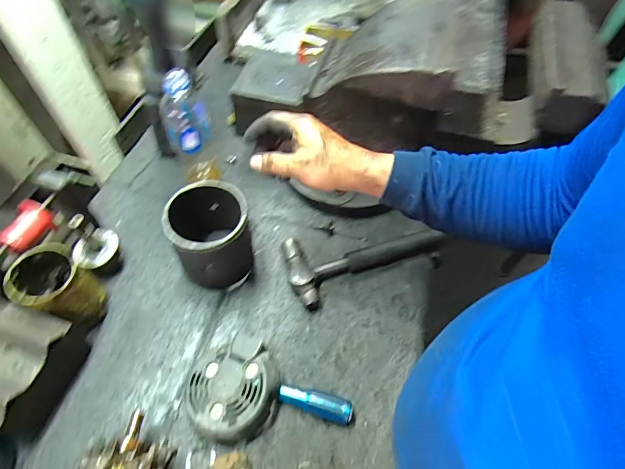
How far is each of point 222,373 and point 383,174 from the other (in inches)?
11.85

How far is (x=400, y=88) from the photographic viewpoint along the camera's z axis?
18.09 inches

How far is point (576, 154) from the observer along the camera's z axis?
359 mm

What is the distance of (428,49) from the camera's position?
0.44 meters

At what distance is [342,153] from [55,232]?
0.41 meters

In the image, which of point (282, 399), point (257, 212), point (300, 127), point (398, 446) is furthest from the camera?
point (257, 212)

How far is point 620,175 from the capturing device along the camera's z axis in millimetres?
210

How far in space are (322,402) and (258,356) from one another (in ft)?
0.31

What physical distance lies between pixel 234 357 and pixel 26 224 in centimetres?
30.6

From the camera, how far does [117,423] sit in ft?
1.52

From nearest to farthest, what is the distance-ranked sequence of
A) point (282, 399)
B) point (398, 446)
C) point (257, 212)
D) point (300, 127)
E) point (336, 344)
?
point (398, 446), point (300, 127), point (282, 399), point (336, 344), point (257, 212)

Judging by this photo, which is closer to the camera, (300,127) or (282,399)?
(300,127)

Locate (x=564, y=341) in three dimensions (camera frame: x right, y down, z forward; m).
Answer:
(0.144, 0.061, 0.224)

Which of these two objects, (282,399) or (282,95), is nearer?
(282,399)

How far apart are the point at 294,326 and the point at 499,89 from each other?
659 mm

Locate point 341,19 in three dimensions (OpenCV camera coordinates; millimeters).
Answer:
(65, -487, 870)

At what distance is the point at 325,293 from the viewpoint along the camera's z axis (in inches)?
22.33

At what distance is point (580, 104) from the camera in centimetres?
40.7

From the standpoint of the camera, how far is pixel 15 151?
918mm

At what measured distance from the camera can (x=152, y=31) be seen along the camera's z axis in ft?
1.73

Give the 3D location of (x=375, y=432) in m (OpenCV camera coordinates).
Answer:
(0.077, 0.242, 0.472)

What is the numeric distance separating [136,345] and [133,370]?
35mm

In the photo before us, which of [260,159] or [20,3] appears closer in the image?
[260,159]
